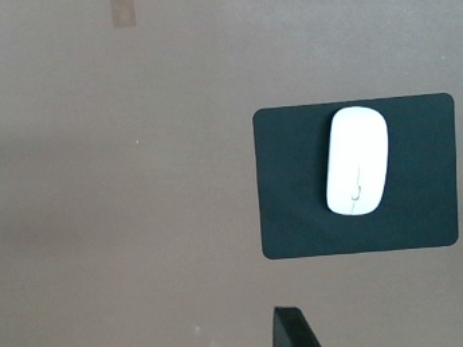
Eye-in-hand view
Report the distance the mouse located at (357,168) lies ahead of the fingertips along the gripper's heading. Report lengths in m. 0.365 m
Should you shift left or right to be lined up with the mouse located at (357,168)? Right
